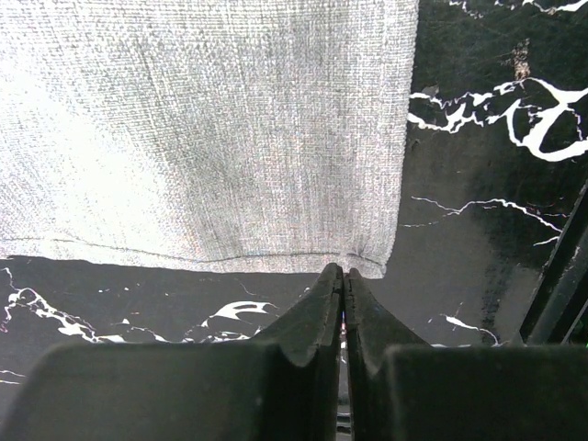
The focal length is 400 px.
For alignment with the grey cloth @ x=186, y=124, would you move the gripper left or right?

left

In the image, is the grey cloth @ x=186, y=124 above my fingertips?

yep

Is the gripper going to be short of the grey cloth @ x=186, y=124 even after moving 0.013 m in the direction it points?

yep

